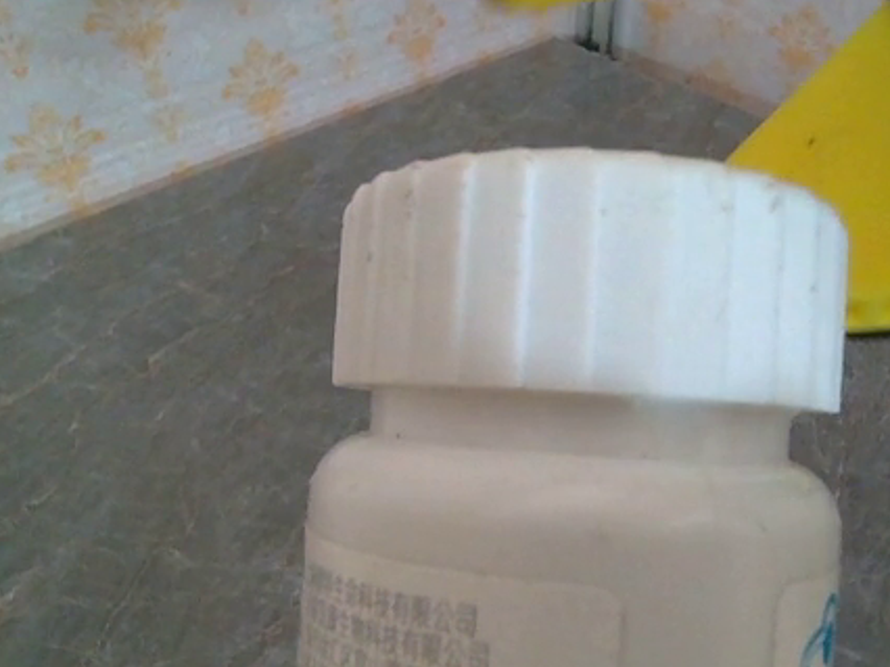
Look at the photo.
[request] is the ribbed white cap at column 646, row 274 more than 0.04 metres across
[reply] No
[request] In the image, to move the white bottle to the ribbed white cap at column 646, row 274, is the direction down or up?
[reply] Up
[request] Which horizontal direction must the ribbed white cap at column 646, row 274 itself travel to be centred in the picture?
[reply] Left
